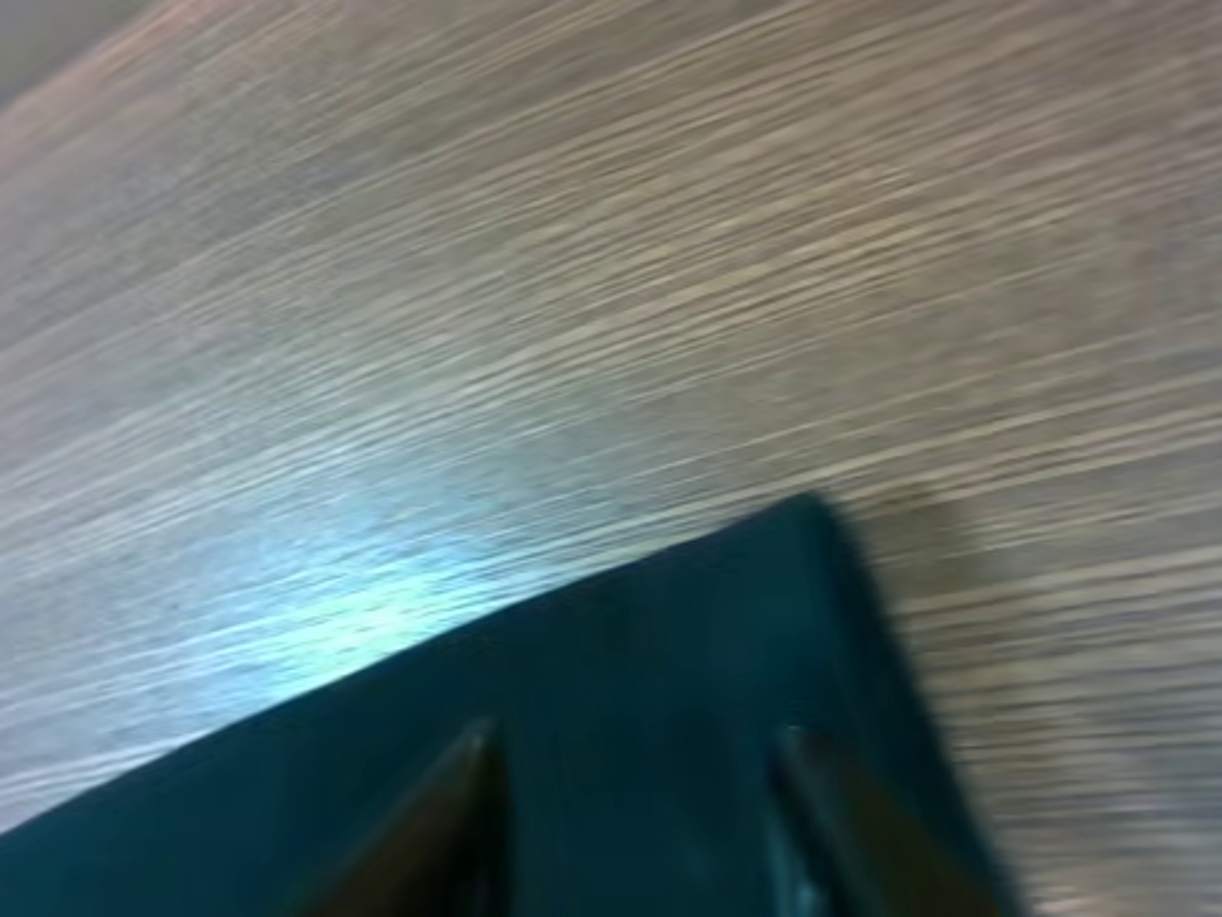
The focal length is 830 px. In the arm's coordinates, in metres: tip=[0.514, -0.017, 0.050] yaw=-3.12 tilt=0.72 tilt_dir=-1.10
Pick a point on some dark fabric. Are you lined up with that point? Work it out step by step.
Dark fabric: at (642, 673)
Where the gripper would land if lowered vertically: (771, 716)
Error right in the image ≈ -0.025 m
Error up in the image ≈ 0.008 m
Image right, in the arm's axes = (cos(yaw), sin(yaw)) = (cos(-3.12), sin(-3.12)) = (-1.000, -0.022)
Image up, in the arm's axes = (-sin(yaw), cos(yaw)) = (0.022, -1.000)
Move = error right × image right + error up × image up = -0.025 × (-1.000, -0.022) + 0.008 × (0.022, -1.000) = (0.025, -0.007) m
New position = tip + move = (0.514, -0.017) + (0.025, -0.007) = (0.539, -0.024) m
Length of the move = √(0.025² + (-0.007)²) = 0.026 m
Lined up (within 0.02 m)? 0.026 ≥ 0.02, so no
